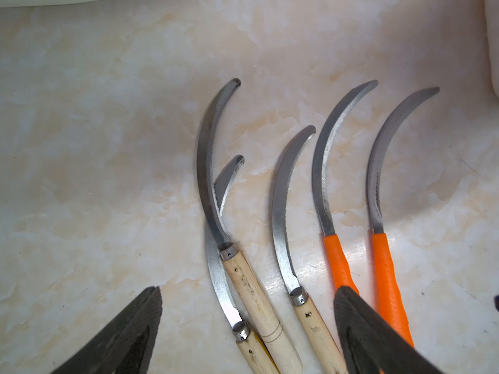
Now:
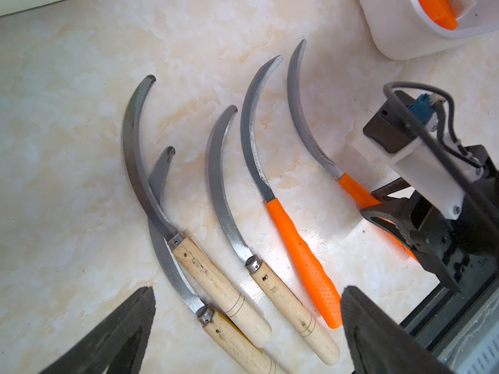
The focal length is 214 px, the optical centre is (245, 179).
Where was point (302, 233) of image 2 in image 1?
[355, 277]
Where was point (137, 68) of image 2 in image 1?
[224, 69]
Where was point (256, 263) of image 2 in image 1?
[302, 296]
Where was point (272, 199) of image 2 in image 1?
[332, 234]
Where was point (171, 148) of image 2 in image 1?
[241, 157]
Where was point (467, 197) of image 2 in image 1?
out of view
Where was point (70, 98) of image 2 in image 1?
[158, 88]
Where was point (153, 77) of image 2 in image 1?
[238, 81]
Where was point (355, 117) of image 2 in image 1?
[445, 166]
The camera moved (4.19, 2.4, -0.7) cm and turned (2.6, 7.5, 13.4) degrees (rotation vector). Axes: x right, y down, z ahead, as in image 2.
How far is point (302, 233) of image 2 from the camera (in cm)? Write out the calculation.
In image 1: (355, 277)
Lens distortion: small, but non-square pixels can throw off triangulation
Depth: about 24.9 cm
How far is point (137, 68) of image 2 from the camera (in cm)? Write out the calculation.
In image 1: (224, 69)
Lens distortion: small, but non-square pixels can throw off triangulation
Depth: about 22.5 cm
